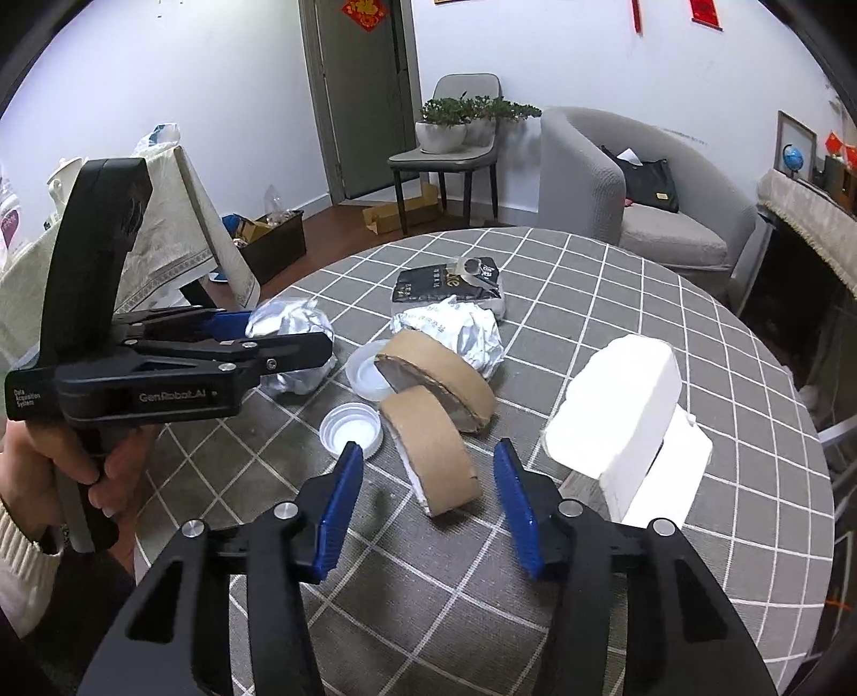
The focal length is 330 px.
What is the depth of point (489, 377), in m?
0.17
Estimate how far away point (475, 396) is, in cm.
14.6
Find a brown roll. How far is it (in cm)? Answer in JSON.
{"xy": [429, 445], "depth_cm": 11.8}
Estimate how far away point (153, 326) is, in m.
0.14
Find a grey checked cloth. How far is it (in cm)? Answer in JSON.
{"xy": [427, 605], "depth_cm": 10.2}
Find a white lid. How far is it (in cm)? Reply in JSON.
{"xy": [355, 421], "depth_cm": 16.6}
